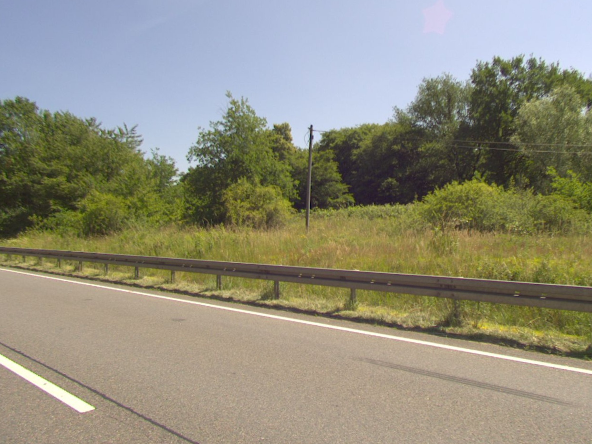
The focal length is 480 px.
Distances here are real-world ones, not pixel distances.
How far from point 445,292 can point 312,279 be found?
263 cm

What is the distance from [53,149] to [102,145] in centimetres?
375

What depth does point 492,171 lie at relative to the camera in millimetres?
43152

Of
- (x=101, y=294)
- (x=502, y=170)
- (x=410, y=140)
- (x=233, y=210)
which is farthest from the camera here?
(x=410, y=140)

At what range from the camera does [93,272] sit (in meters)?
17.7

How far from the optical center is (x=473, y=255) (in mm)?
10620

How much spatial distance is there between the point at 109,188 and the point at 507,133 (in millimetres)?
33117

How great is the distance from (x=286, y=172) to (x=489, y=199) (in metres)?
13.1

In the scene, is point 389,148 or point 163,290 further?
point 389,148

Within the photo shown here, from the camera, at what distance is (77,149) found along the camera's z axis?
39.0 metres

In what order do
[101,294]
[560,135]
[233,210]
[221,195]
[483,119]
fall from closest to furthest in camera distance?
[101,294] < [233,210] < [221,195] < [560,135] < [483,119]

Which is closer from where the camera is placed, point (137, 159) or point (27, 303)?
point (27, 303)

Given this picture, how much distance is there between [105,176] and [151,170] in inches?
305

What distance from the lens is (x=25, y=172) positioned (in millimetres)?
38468

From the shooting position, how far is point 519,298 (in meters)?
5.95

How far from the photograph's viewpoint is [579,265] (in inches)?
334

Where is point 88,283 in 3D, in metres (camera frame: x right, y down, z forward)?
(-5.62, 1.62, 13.29)

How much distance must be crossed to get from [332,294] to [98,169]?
33502 mm

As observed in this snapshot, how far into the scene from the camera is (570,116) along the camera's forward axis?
3417 cm

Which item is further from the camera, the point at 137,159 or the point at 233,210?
the point at 137,159

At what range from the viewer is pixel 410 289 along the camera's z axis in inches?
279

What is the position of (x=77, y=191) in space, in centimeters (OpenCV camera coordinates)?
(-1631, -227, 3669)

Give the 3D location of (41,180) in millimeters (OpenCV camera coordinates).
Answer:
(-19978, -3150, 38811)
